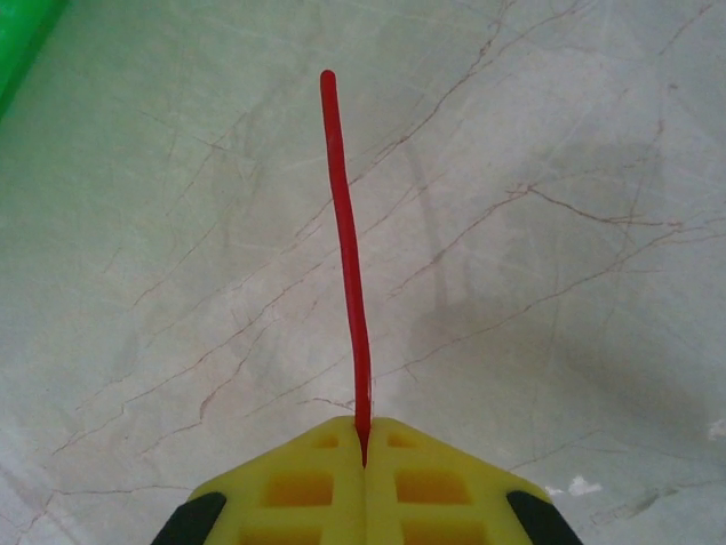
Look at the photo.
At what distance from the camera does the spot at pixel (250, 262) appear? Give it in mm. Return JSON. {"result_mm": 120}
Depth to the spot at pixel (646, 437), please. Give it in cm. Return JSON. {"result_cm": 8.8}
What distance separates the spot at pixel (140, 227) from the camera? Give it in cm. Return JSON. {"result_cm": 13.5}
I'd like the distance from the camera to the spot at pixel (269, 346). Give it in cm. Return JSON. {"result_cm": 12.2}
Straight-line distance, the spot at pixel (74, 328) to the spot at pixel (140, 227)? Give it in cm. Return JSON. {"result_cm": 5.0}
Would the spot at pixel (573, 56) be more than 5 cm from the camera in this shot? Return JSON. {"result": true}
